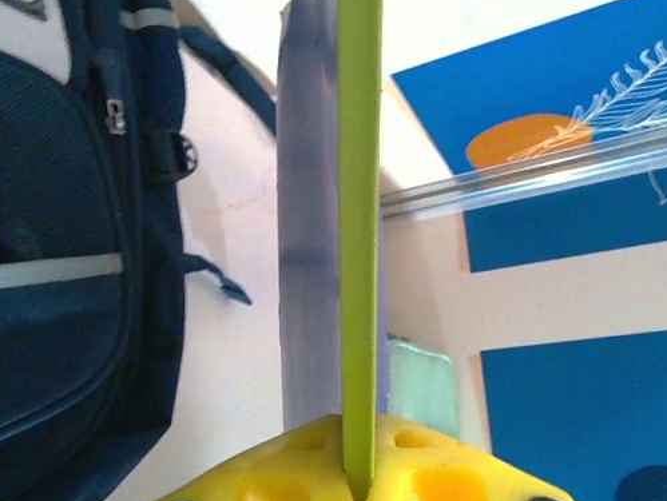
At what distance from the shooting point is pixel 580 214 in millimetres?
702

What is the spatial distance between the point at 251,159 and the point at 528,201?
0.422 m

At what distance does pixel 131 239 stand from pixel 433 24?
0.351 metres

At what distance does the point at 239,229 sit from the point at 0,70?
26.3 cm

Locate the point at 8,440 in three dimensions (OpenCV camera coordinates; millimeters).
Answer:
(-127, 74, 208)

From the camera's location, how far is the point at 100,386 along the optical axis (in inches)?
9.87

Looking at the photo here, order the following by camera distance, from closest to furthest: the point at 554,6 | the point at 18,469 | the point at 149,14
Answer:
the point at 18,469 < the point at 149,14 < the point at 554,6

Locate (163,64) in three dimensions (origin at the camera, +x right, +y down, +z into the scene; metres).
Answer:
(-0.106, -0.116, 0.332)

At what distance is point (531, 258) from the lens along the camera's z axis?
717 mm

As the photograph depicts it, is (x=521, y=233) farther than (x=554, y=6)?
Yes

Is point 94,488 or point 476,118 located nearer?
point 94,488

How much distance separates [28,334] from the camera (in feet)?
0.703

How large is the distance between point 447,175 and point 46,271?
2.036ft

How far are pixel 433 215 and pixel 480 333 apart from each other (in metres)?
0.193

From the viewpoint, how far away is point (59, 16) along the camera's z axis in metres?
0.271

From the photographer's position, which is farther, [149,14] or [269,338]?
[269,338]

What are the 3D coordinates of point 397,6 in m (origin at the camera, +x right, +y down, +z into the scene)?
(0.057, -0.218, 0.464)

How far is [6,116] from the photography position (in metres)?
0.228

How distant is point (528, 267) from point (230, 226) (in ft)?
1.442

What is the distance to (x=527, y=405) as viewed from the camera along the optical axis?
668mm

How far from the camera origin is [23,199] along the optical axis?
230mm

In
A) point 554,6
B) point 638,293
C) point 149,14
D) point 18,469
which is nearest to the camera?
point 18,469

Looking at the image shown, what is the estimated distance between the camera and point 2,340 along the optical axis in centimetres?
20.4
